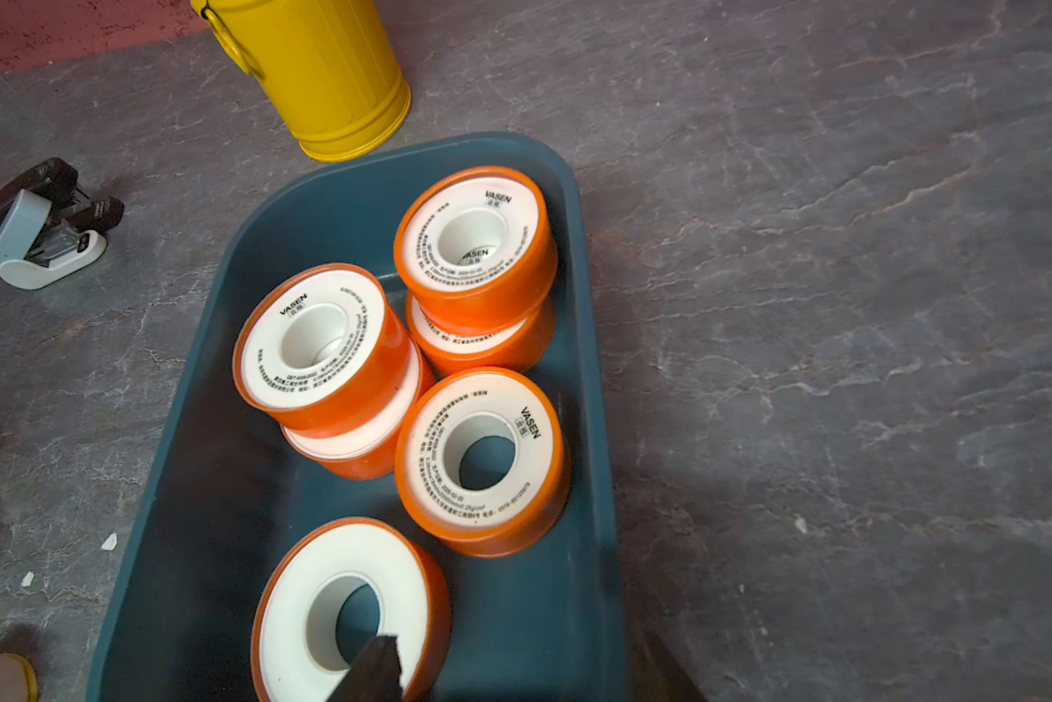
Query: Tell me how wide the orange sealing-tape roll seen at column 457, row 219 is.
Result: Looks like 2.6 in.
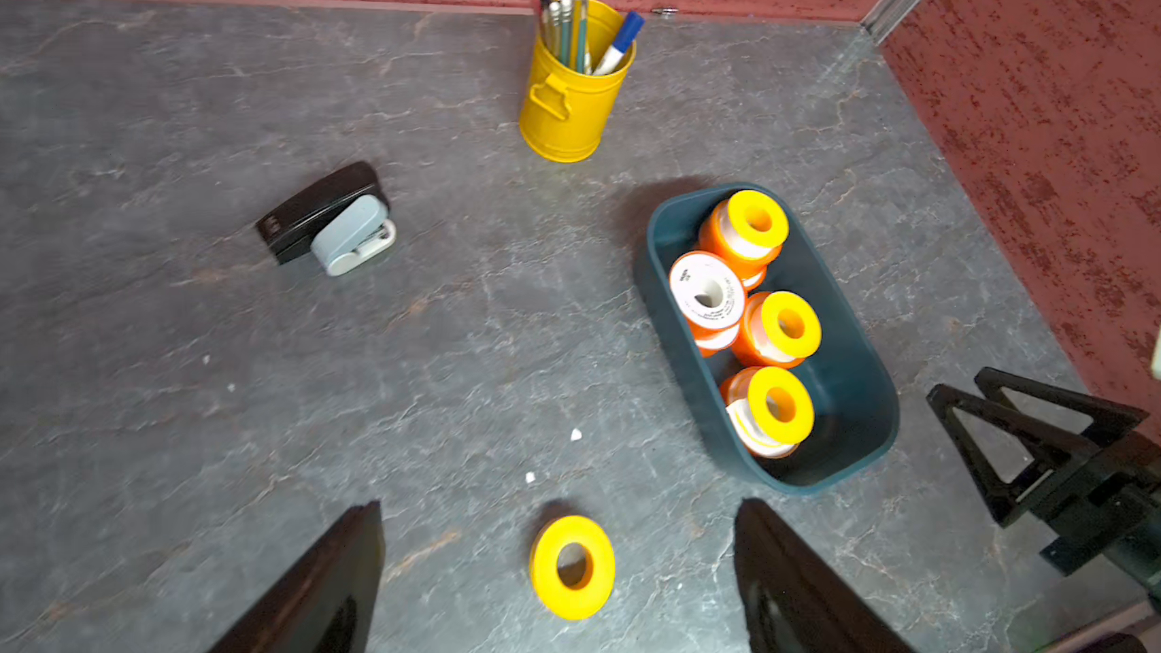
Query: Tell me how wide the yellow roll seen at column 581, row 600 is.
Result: Looks like 2.4 in.
